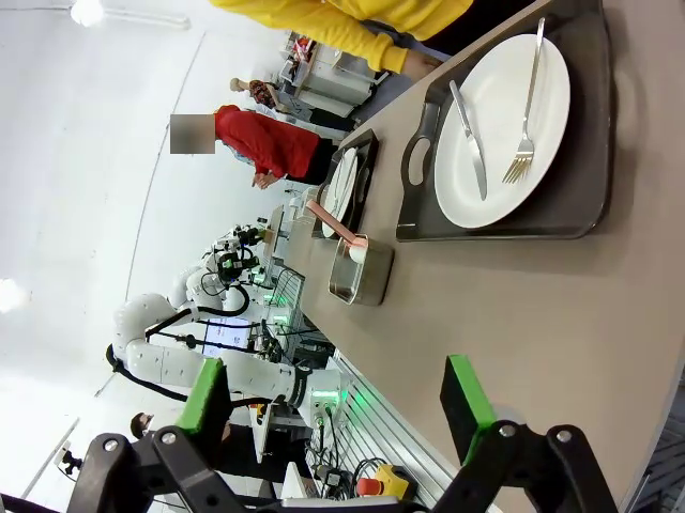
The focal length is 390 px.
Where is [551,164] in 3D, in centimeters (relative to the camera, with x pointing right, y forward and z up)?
(21.2, 34.8, 10.2)

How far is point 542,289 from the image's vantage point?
337 mm

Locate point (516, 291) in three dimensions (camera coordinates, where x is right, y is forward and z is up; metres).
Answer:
(0.176, 0.370, -0.027)

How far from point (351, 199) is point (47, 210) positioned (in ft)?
15.740

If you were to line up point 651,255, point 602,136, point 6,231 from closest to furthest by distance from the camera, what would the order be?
point 651,255 → point 602,136 → point 6,231

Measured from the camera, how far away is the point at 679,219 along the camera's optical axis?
206 millimetres

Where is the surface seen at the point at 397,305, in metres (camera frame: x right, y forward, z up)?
(0.087, 0.618, -0.065)

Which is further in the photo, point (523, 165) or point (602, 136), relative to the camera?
point (523, 165)

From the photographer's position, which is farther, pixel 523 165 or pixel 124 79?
pixel 124 79

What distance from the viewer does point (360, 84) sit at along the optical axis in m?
3.912

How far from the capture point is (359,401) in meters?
1.014

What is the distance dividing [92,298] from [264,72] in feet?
12.170

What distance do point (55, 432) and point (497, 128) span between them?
182.08 inches

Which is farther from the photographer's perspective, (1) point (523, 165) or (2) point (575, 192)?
(1) point (523, 165)

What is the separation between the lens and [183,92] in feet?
13.990

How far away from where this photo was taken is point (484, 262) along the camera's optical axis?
435 mm

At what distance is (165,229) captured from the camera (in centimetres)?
460.1

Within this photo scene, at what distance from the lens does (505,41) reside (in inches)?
16.20

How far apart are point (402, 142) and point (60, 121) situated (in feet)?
16.367

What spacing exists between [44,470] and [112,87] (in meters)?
4.386

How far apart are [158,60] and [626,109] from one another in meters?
5.212

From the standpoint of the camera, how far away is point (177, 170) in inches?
176.96

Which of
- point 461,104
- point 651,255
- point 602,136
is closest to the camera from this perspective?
point 651,255
